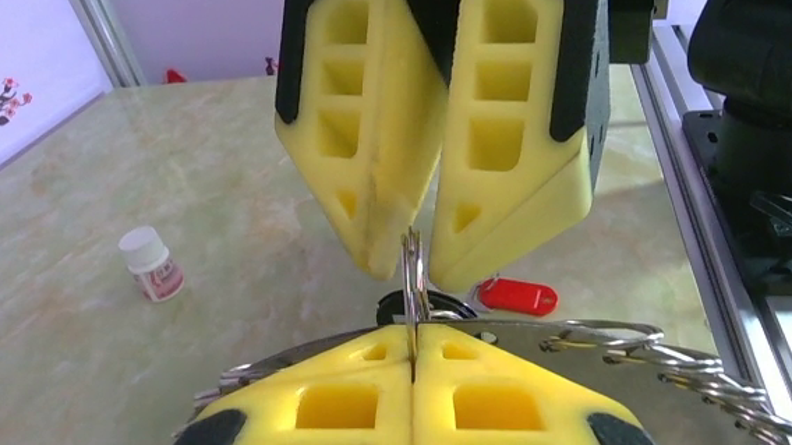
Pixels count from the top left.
**From the camera's perspective, if the gripper moves sideways to knock the small white bottle near [158, 275] aside, is the gripper side closest to the small white bottle near [158, 275] its right or left?**
Left

**With x increasing rightward in the image, would sorting the list [the small red key near [533, 299], the small white bottle near [158, 275]] by ascending x leave it unchanged?**
No

**Does the right half of the photo contain less or more of the small red key near [533, 299] than the left half?**
More

